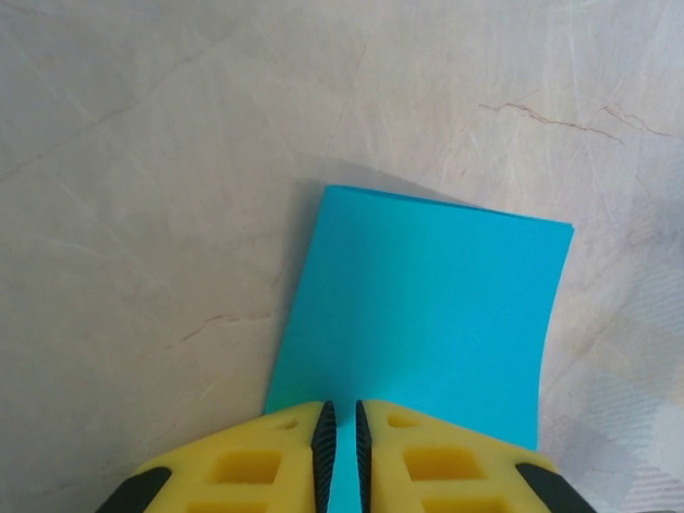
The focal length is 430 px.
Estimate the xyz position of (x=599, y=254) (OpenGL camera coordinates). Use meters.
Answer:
(0.090, 0.001, -0.149)

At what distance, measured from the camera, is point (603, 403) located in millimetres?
198

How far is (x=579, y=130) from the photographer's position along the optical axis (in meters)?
0.12

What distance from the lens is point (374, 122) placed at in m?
0.08

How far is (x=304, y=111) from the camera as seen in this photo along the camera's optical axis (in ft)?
0.23

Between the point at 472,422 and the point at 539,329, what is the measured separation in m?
0.04

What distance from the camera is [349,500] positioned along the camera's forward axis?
105 mm

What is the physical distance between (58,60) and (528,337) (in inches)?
5.16

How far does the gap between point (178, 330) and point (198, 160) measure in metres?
0.03

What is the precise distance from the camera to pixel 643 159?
0.15 m

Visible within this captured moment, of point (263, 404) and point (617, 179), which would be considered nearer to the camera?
point (263, 404)

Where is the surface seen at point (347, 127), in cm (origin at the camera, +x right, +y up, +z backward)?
(0.1, 2.2, -7.4)

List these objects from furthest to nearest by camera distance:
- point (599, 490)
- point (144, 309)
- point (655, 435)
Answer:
point (655, 435), point (599, 490), point (144, 309)

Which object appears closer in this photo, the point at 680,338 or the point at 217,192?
the point at 217,192

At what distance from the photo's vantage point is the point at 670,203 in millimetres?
174

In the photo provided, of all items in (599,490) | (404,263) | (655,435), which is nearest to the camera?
(404,263)

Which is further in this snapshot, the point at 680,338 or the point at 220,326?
the point at 680,338

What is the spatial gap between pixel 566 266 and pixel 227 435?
0.12 m

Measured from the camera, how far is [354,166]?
77mm

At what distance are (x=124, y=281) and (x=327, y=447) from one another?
0.05 m

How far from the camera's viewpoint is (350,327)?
8.9 cm

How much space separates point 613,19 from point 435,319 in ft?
0.30

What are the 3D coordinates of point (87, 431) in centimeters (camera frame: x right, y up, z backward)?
(-3.8, -2.6, -6.3)
